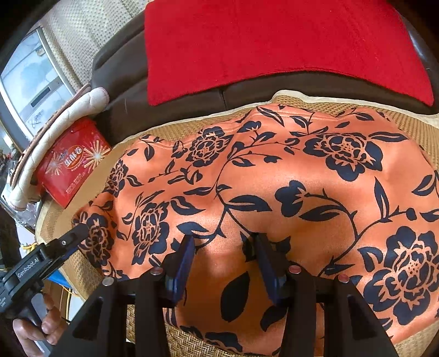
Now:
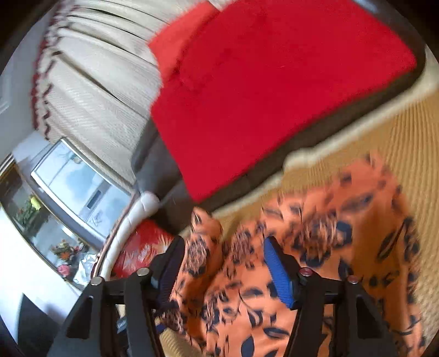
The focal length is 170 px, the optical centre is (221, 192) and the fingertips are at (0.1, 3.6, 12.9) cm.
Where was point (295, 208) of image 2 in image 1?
[299, 120]
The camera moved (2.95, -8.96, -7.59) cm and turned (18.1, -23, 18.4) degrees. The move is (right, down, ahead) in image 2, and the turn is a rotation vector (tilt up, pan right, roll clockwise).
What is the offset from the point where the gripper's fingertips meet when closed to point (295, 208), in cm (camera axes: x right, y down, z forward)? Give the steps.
Match in image 1: (299, 120)
Lens distortion: too large to triangulate
Estimated depth ≈ 22.7 cm
Right of the camera ≈ 10.6 cm
Down from the camera ≈ 2.3 cm
From the fingertips = (right, down, depth) - fingertips = (10.6, 2.3, 22.7) - (0.1, 3.6, 12.9) = (10.5, -1.3, 9.8) cm
Between the fingers? no
